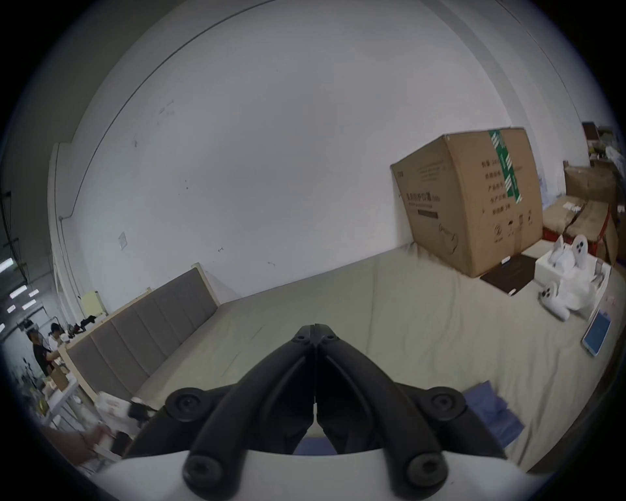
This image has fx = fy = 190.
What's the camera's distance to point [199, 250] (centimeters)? 126.0 centimeters
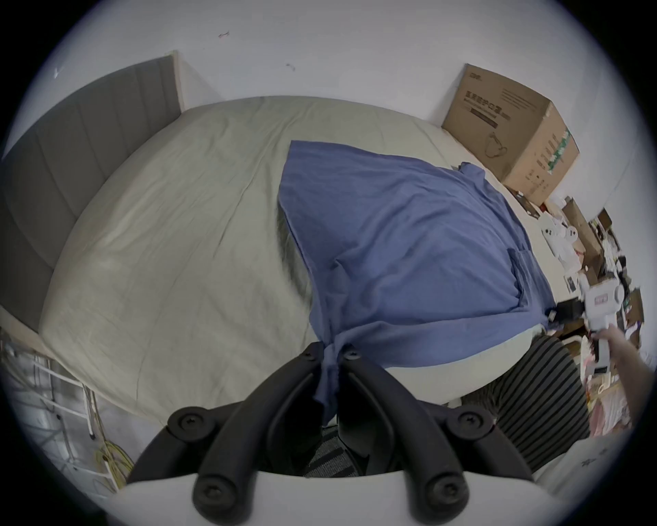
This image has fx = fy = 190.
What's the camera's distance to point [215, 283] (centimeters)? 18.9 centimeters
